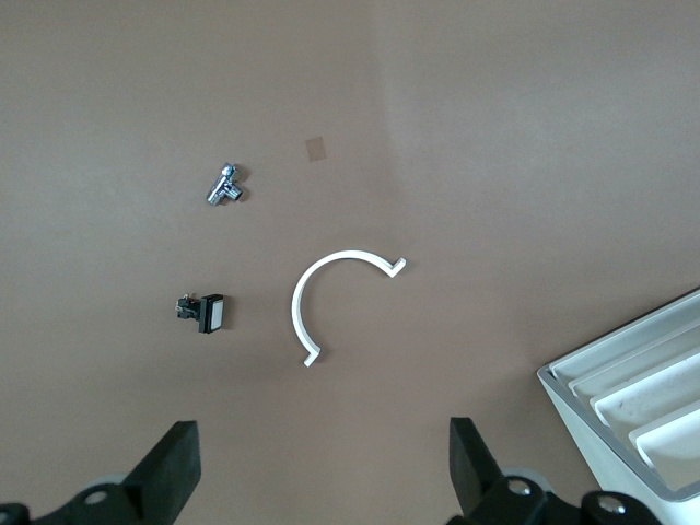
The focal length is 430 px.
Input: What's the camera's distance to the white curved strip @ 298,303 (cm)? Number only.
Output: 58.2
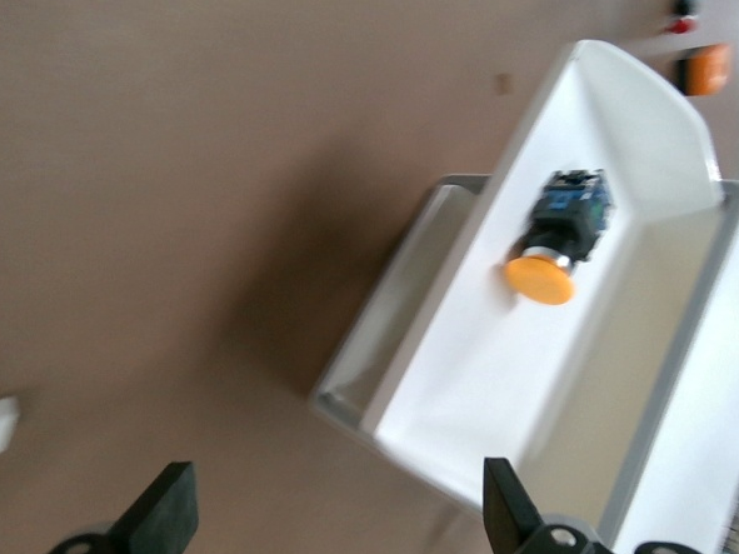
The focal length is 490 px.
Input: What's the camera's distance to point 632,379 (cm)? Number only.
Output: 31.9
